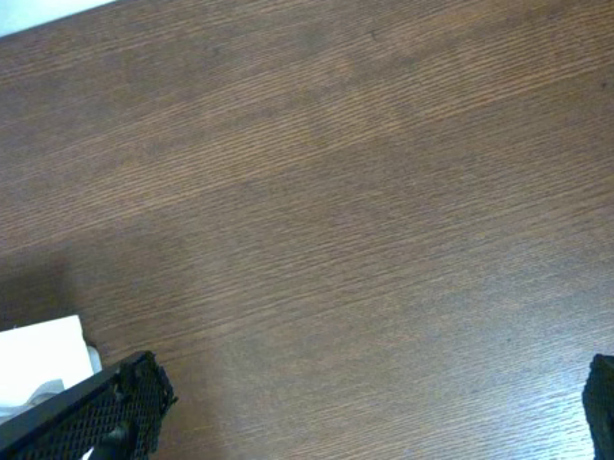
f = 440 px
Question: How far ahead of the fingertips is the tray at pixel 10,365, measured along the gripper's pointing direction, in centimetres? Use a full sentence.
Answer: Ignoring sideways offset, the tray at pixel 10,365 is ahead of the fingertips along the tool axis by 12.9 cm.

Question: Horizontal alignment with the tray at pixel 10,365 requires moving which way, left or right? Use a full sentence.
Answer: With the gripper as reference, the tray at pixel 10,365 sits to the left.

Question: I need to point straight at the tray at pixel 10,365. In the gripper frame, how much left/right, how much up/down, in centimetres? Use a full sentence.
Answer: To line the gripper up with the tray at pixel 10,365 in its own frame, it should move 22.0 cm to the left and 12.2 cm down.

